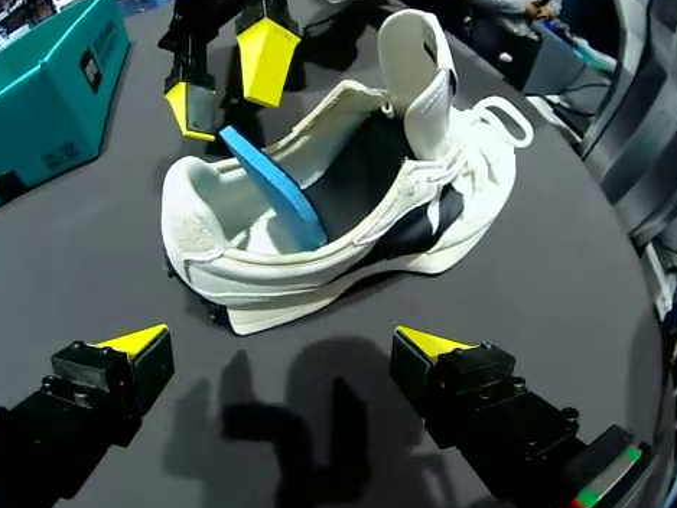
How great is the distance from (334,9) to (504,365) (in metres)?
0.645

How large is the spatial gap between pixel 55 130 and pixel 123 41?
0.314 meters

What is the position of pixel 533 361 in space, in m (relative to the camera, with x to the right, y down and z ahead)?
(0.165, 0.092, 0.206)

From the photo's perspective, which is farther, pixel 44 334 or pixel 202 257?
pixel 44 334

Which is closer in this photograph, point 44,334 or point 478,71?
point 44,334

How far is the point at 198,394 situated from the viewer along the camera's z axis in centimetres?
18.0

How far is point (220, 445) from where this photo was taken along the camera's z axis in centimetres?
16.7

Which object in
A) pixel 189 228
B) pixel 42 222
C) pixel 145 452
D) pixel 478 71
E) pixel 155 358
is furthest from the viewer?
pixel 478 71

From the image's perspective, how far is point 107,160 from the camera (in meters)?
0.259

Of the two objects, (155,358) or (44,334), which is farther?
(44,334)

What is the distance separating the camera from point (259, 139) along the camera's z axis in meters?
0.284

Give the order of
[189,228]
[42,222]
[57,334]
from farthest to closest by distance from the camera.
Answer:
[42,222] > [57,334] > [189,228]

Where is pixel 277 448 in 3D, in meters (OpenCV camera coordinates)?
(-0.035, 0.131, 0.172)

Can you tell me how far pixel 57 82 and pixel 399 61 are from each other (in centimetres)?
31.1

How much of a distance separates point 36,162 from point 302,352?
0.362m

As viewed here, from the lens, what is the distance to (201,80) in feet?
0.490

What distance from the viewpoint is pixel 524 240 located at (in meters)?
0.255

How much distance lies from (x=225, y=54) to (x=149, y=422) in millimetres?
469

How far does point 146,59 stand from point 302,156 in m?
0.437

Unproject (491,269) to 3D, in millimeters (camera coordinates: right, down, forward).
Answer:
(132, 16, 239)

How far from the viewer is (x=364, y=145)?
0.169m

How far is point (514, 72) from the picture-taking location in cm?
113.5

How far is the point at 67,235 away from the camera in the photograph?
0.216 meters
